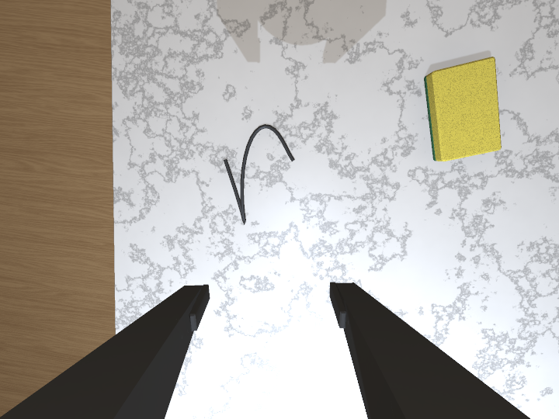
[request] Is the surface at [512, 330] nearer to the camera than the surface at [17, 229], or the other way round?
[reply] Looks like the surface at [512, 330].
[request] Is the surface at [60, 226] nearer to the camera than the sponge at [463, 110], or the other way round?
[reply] Looks like the sponge at [463, 110].
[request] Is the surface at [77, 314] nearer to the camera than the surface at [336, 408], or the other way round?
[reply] Looks like the surface at [336, 408].
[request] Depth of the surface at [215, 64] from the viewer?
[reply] Roughly 0.378 m from the viewpoint.
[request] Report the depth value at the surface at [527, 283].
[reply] Estimated at 0.406 m.
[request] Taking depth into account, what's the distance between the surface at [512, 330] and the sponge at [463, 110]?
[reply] Looks like 0.340 m.
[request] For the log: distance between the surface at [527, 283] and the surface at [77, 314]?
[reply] Roughly 1.612 m.
